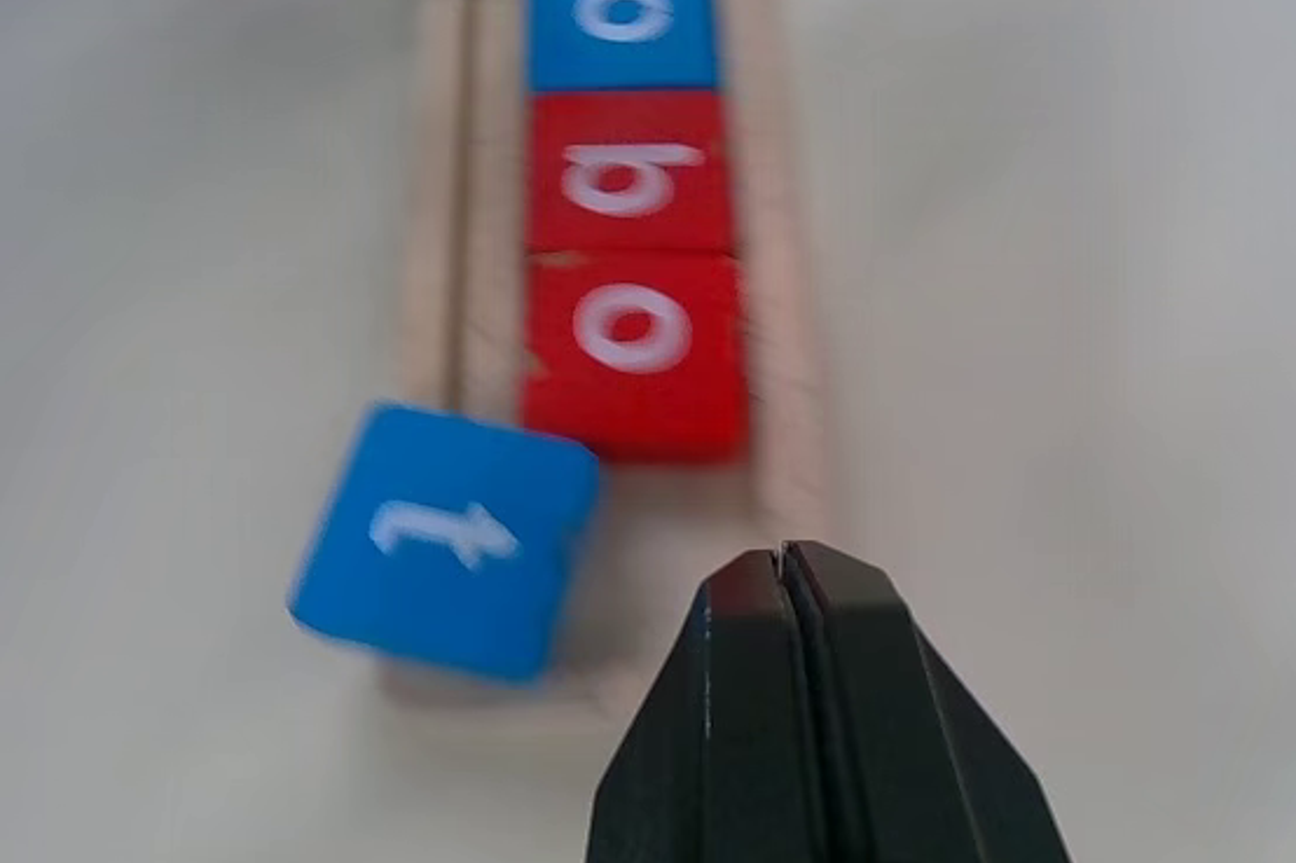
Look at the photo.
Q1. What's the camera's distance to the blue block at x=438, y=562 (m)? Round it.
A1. 0.11 metres

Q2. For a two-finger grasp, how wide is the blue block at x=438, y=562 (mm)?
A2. 31 millimetres

